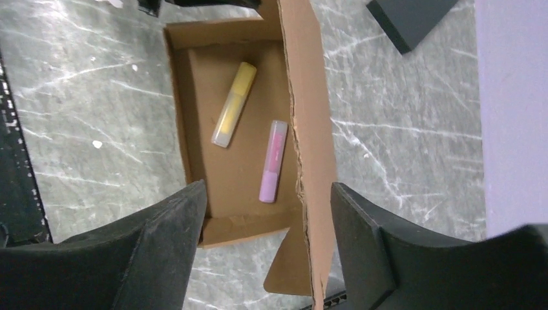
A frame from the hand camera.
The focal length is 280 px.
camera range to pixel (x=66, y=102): 0.334 metres
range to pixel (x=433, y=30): 0.474 metres
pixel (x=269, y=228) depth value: 0.363 metres
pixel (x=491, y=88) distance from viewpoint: 0.501 metres
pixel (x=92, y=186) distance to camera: 0.350 metres
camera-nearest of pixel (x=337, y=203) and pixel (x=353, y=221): Pixel (x=353, y=221)
